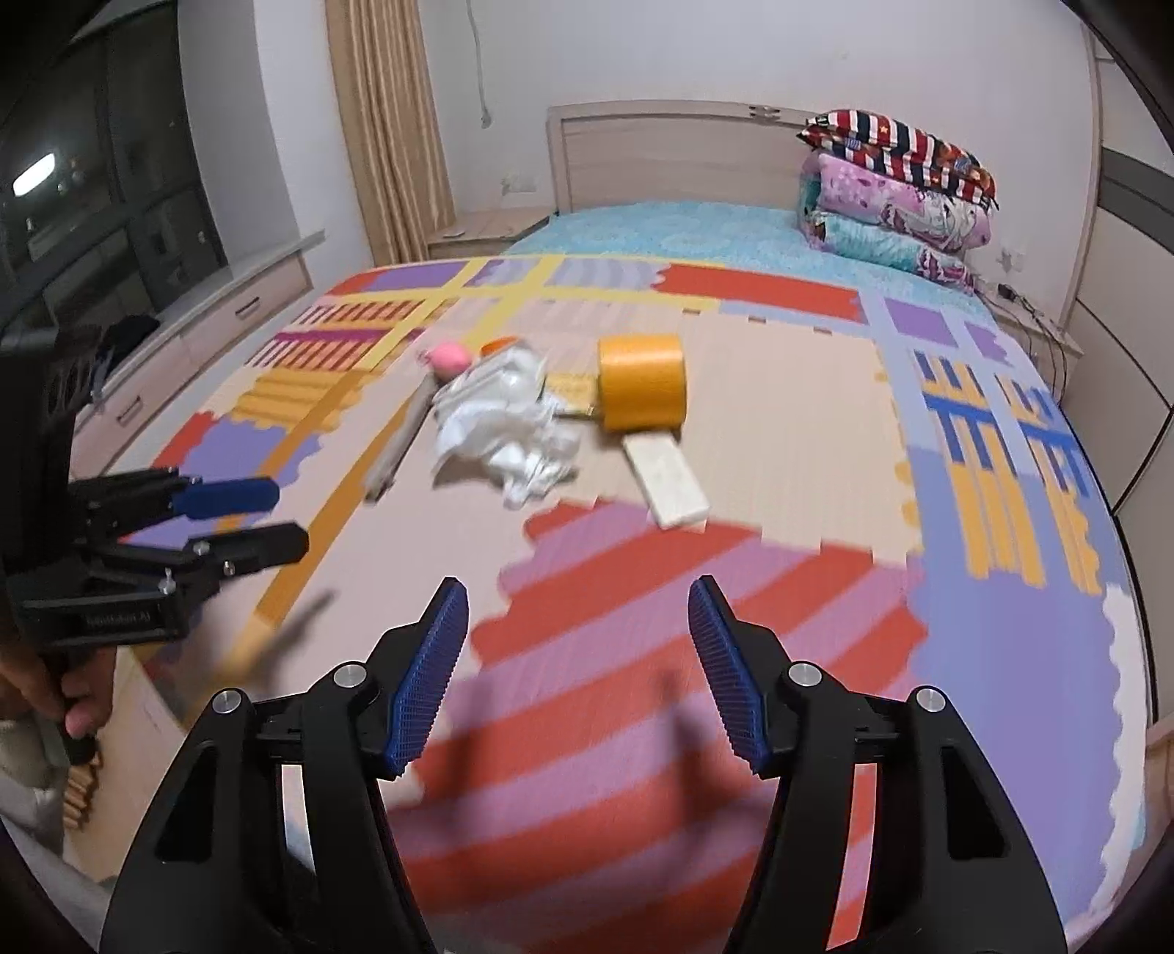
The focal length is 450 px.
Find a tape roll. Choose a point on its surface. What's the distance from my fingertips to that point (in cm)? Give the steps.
Where the fingertips would meet: pixel (589, 604), depth ≈ 12.9 cm
Tape roll: pixel (642, 369), depth ≈ 20.5 cm
Forward = object depth − fingertip depth = 20.5 − 12.9 = 7.6 cm
Right of the fingertips ≈ 2.5 cm
Down from the fingertips ≈ -8.8 cm
Distance = √(forward² + right² + down²) = √(7.6² + 2.5² + (-8.8)²) = 11.9 cm
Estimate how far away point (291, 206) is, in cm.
116.6
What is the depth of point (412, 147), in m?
1.452
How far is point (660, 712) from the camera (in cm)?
14.2
